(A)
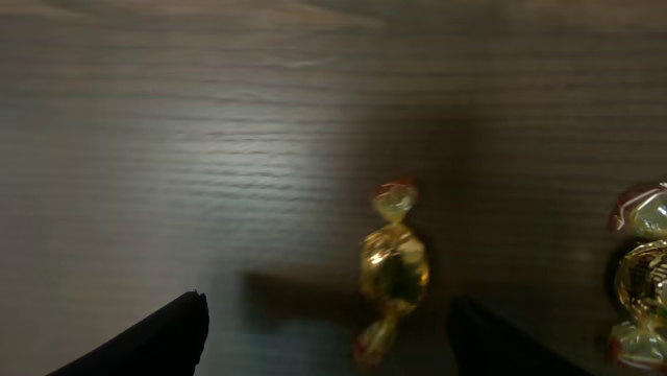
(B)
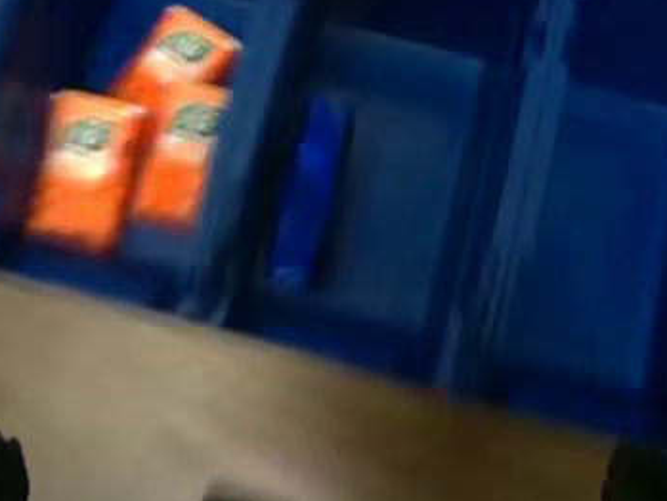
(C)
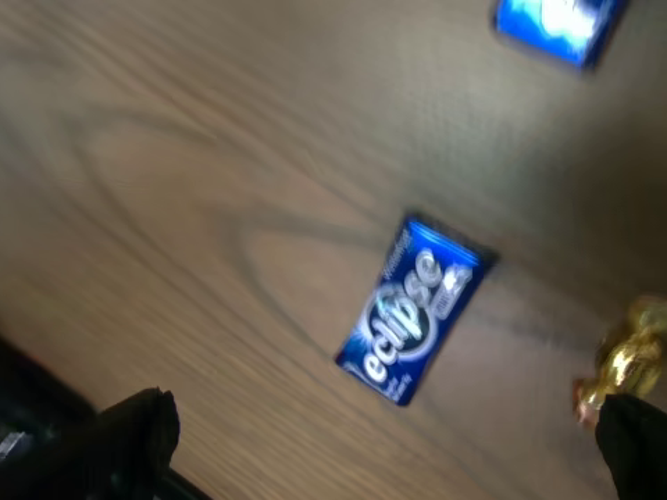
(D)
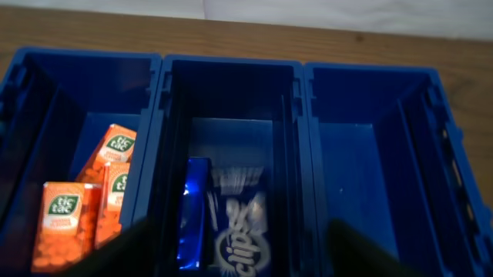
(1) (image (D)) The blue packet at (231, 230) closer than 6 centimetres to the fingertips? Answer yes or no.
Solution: No
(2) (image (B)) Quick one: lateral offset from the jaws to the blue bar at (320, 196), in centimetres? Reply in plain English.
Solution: 0.4 centimetres to the left, approximately.
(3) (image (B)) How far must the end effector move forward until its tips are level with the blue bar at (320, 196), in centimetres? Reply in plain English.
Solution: Approximately 16.5 centimetres.
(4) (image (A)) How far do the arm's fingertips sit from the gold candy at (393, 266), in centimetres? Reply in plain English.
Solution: That's about 2.2 centimetres.
